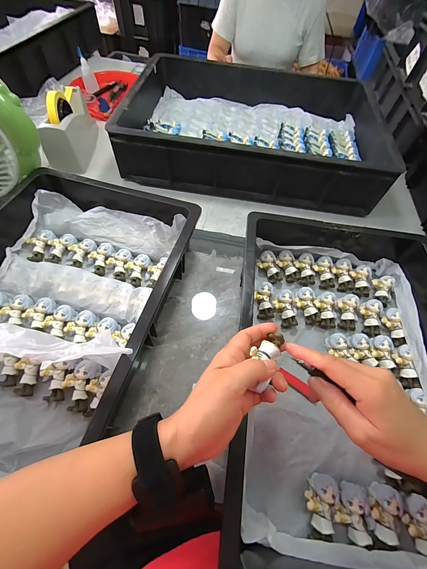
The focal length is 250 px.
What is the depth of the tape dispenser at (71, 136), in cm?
57.0
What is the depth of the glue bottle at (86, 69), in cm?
75.6
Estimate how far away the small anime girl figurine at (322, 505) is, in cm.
27.9
